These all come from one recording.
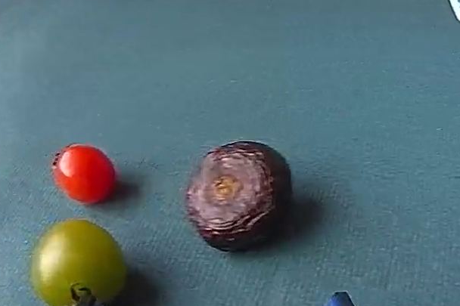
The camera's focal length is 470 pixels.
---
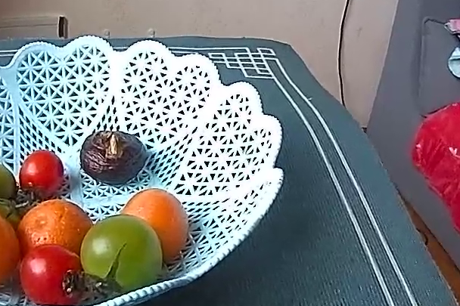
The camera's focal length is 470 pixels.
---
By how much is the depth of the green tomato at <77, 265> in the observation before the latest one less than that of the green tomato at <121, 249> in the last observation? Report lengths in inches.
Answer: 1.1 in.
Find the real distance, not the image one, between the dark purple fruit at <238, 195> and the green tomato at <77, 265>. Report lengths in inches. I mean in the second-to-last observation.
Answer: Approximately 2.4 in.
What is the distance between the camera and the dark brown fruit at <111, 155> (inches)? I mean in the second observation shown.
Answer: Approximately 10.4 in.
